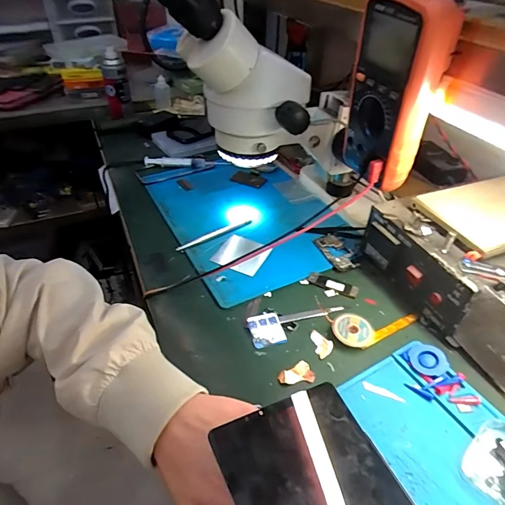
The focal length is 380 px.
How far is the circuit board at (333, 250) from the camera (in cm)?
54.0
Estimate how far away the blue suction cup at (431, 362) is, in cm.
39.7
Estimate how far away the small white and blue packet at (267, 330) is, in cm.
43.6
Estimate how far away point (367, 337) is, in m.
0.431
